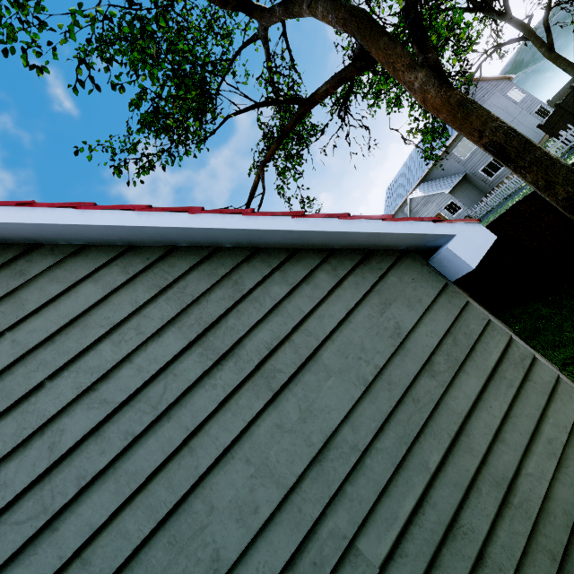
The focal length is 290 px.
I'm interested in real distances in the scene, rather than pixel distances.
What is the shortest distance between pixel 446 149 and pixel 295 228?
31926 mm

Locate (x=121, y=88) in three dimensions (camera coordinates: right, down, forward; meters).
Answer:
(-2.82, -3.39, 4.90)

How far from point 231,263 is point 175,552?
203 cm

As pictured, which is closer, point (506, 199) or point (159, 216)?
point (159, 216)

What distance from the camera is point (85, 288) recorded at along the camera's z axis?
2.31 meters

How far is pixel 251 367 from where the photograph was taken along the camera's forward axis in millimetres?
2252

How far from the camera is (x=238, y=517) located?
1.88 m

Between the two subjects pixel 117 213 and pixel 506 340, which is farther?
pixel 506 340

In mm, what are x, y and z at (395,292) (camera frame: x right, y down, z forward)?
(1020, 55, 2686)

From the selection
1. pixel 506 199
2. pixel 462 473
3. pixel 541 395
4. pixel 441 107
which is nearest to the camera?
pixel 462 473

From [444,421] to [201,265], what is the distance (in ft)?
7.85

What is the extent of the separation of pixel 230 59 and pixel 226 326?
1041 cm

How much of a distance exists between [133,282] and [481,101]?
116 feet

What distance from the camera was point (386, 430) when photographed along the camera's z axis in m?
2.21

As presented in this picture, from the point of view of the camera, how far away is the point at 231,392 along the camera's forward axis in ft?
7.15

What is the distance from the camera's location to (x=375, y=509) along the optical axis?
2008mm

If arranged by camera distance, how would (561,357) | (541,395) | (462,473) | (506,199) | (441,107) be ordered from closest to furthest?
(462,473) → (541,395) → (441,107) → (561,357) → (506,199)

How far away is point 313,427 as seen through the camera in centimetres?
214

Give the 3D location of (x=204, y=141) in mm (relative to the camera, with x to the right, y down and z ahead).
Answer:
(-1890, -3356, 6609)

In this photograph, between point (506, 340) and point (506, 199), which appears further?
point (506, 199)

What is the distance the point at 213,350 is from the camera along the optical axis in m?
2.26

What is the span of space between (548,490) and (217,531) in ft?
8.19

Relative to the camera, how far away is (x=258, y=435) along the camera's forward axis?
2.09 m
